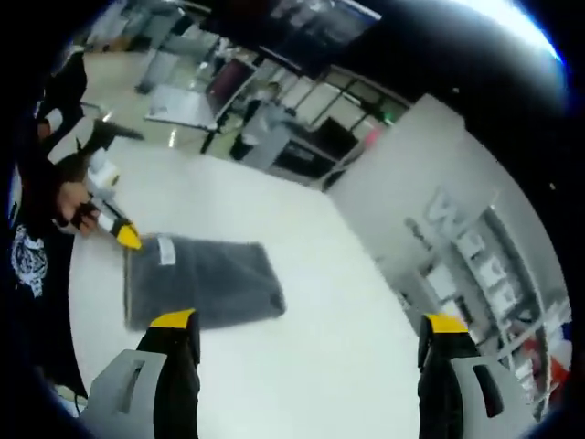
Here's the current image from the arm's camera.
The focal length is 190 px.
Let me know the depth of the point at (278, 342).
around 37.0 cm
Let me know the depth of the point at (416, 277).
around 192.2 cm
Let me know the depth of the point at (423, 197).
around 223.5 cm
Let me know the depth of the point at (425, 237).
around 221.6 cm
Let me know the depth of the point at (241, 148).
around 225.3 cm
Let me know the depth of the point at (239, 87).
around 46.4 cm
